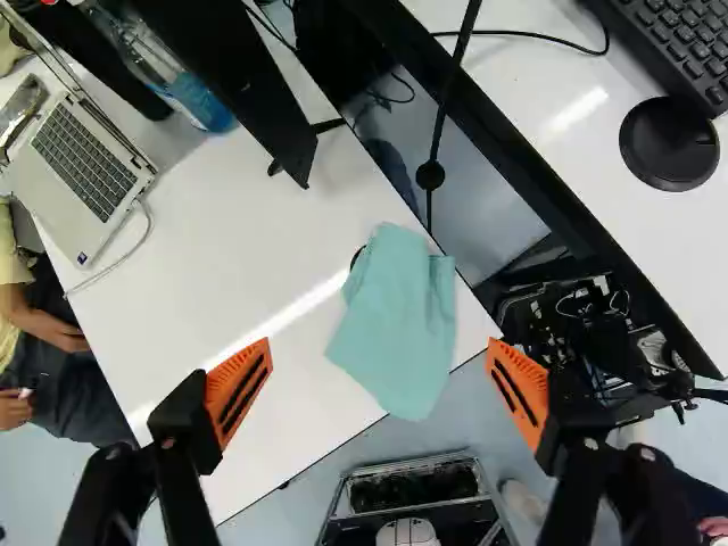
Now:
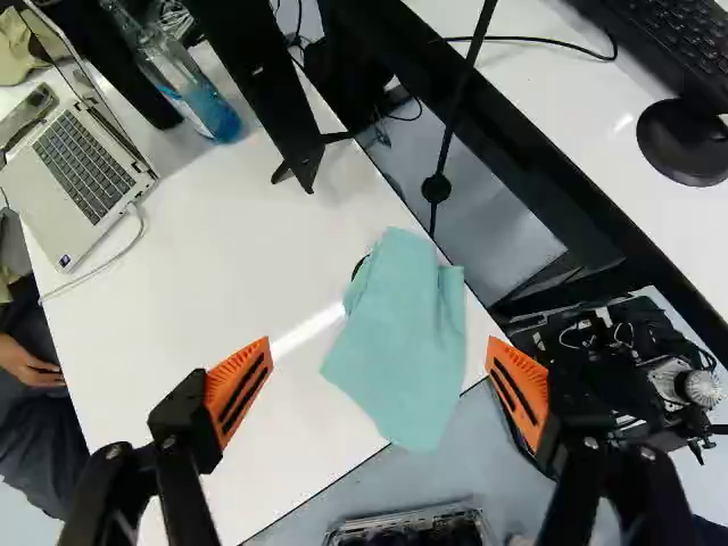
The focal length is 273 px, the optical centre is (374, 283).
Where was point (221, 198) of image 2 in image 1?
[220, 192]
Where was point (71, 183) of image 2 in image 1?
[75, 181]
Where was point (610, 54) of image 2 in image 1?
[601, 48]
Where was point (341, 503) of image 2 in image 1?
[353, 454]
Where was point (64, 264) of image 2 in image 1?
[81, 261]
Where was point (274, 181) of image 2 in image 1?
[271, 173]
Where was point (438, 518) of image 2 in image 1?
[439, 465]
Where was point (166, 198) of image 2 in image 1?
[168, 191]
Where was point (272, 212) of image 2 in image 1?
[271, 204]
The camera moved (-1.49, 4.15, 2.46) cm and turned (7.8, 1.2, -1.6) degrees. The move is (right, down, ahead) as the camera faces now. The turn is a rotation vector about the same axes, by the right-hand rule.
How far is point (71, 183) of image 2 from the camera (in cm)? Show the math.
In image 1: (75, 181)
Lens distortion: too large to triangulate
Depth by eye ~ 47.2 cm
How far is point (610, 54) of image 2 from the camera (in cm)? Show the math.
In image 1: (601, 48)
Lens distortion: too large to triangulate
Depth by eye ~ 25.6 cm
